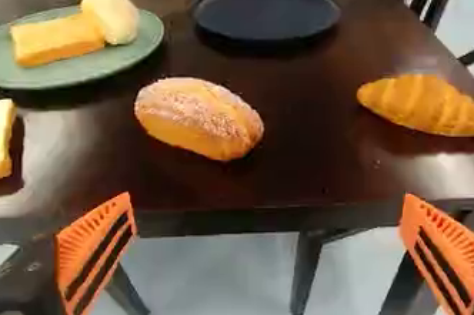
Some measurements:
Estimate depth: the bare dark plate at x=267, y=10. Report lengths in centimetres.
The bare dark plate at x=267, y=10 sits 60.5 cm from the camera.
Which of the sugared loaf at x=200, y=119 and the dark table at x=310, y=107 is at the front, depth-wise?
Between the sugared loaf at x=200, y=119 and the dark table at x=310, y=107, the one more in the foreground is the sugared loaf.
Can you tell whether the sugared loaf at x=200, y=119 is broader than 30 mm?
Yes.
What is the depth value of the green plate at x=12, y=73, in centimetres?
Seen from the camera, the green plate at x=12, y=73 lies at a depth of 42.5 cm.
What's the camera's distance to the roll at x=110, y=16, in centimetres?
The depth of the roll at x=110, y=16 is 46.9 cm.
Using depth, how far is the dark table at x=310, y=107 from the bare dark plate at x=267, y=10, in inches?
Straight-line distance, the dark table at x=310, y=107 to the bare dark plate at x=267, y=10: 11.2 in.
